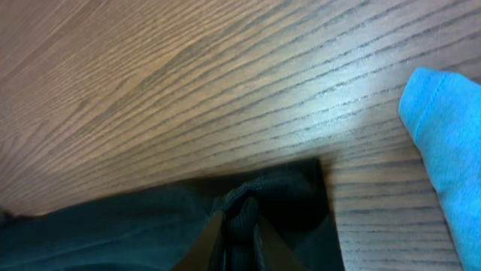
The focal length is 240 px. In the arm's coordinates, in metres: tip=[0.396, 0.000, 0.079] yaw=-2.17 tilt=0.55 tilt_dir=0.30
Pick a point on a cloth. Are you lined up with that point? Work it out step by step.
Cloth: at (440, 104)
Where the gripper would land: (288, 176)
Error right in the image: about 0.077 m
Error up in the image: about 0.047 m
Image right, in the arm's axes = (cos(yaw), sin(yaw)) = (cos(-2.17), sin(-2.17)) = (-0.564, -0.826)
Image up, in the arm's axes = (-sin(yaw), cos(yaw)) = (0.826, -0.564)
Move = error right * image right + error up * image up = 0.077 * (-0.564, -0.826) + 0.047 * (0.826, -0.564) = (-0.005, -0.090) m
Target = tip + move = (0.396, 0.000) + (-0.005, -0.090) = (0.391, -0.090) m
Distance to move = sqrt((-0.005)^2 + (-0.090)^2) = 0.090 m
Lined up (within 0.02 m)? 0.090 >= 0.02, so no
